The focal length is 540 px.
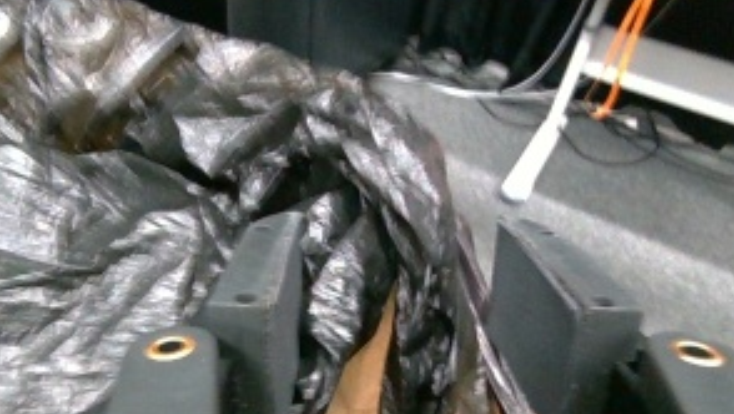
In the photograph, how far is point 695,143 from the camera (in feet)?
5.99

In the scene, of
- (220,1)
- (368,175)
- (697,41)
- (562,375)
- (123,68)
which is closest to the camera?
(562,375)

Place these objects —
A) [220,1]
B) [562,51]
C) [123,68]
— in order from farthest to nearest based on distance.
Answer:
[562,51]
[220,1]
[123,68]

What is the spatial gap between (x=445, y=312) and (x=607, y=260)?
1441mm

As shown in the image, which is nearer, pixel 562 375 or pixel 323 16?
pixel 562 375

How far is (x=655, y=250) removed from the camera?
4.782ft

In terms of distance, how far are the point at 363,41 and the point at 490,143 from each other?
0.52 m

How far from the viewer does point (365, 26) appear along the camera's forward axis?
5.587 feet

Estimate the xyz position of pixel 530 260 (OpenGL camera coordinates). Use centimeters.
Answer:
(2.6, -0.9, -8.7)

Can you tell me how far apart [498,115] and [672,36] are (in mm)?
543

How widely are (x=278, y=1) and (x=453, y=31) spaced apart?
0.88 m

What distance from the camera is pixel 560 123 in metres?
1.80

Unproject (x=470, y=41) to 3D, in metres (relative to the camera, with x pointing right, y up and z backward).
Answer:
(0.382, 0.615, -2.037)

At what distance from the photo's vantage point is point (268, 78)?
166mm

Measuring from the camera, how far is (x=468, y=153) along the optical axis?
1.69 m

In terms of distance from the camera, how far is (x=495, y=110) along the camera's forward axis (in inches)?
73.98

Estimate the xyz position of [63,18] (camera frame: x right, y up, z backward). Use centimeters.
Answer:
(-10.6, 6.6, -18.7)

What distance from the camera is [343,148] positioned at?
12.3cm

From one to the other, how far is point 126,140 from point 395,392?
126mm

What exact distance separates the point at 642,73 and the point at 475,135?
1.636 feet

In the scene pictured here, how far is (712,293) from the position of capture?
4.475ft

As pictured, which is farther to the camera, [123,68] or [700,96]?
[700,96]

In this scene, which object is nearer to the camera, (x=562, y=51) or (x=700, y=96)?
(x=700, y=96)
